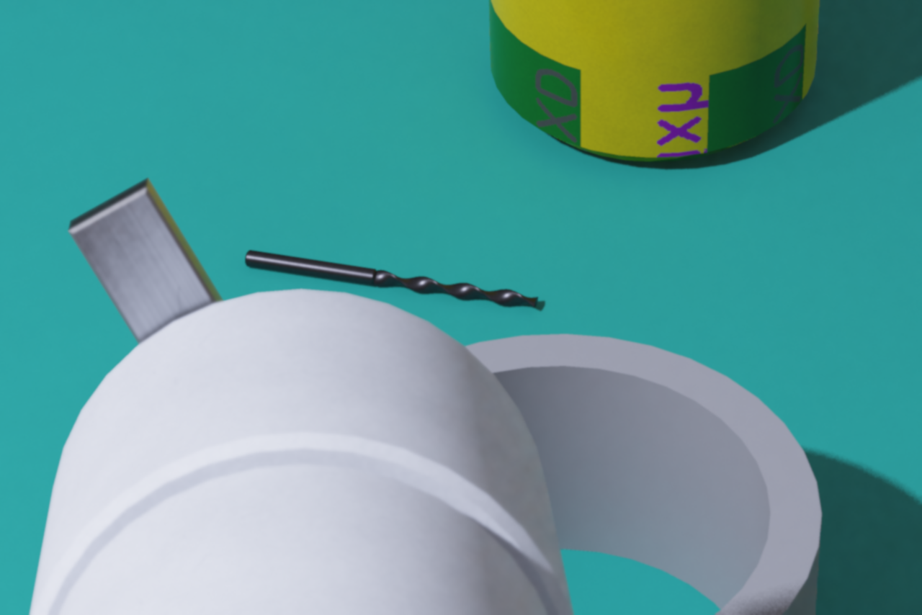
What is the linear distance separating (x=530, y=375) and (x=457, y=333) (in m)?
0.081

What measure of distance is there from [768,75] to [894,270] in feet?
0.174

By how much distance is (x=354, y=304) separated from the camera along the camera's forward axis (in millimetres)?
453

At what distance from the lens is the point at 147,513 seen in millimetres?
399

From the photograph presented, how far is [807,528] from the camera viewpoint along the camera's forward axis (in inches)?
23.31

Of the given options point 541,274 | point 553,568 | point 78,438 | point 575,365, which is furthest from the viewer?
point 541,274

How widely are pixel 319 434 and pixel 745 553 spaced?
23.5cm

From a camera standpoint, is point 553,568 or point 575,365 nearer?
point 553,568

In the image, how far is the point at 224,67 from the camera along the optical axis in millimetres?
781

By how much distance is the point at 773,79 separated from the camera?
740 millimetres

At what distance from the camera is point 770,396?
0.690 meters

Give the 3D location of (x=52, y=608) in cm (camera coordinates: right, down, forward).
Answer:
(-4.9, 3.6, 40.5)

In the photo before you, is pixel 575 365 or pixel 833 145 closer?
pixel 575 365

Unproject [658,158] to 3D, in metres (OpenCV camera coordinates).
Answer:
(0.044, -0.033, 0.744)

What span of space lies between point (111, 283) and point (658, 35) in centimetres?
28.4

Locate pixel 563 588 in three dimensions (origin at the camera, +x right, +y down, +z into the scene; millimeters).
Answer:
(13, 35, 413)

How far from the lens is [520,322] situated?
710 millimetres

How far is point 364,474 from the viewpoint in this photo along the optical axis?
1.306 ft

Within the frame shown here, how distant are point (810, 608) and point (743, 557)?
34 millimetres

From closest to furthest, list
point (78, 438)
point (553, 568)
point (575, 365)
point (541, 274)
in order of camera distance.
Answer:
point (553, 568)
point (78, 438)
point (575, 365)
point (541, 274)

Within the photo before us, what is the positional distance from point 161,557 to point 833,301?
0.351 metres

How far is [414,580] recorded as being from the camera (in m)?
0.371
